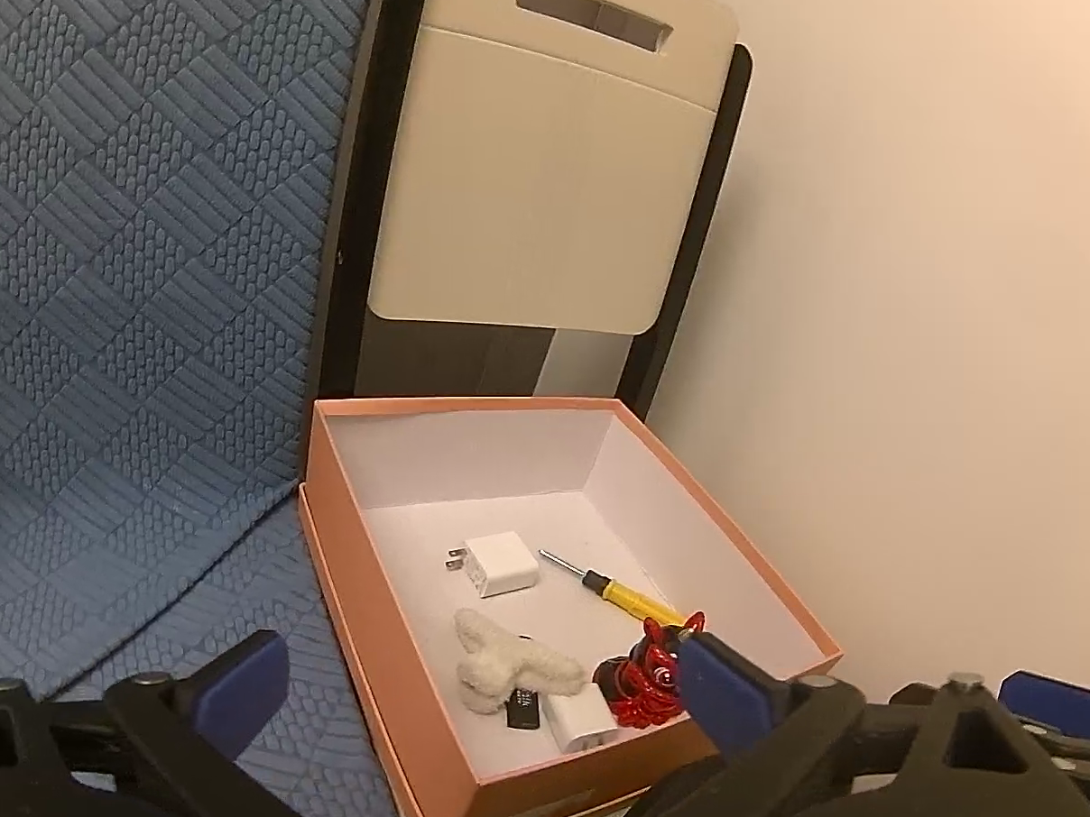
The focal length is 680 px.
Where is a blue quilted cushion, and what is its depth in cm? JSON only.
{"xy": [109, 279], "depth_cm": 45.9}
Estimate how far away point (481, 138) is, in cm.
50.5
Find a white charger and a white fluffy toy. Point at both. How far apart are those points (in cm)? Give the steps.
White charger: pixel (502, 563), depth: about 59.5 cm
White fluffy toy: pixel (514, 663), depth: about 50.1 cm
Difference across the image: about 6.6 cm
Depth difference = 59.5 - 50.1 = 9.4 cm
Distance = sqrt(difference across the image^2 + depth difference^2) = sqrt(6.6^2 + 9.4^2) = 11.5 cm
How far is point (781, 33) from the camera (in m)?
0.597
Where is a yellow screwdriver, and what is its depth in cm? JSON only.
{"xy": [623, 592], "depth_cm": 60.2}
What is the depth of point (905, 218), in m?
0.536
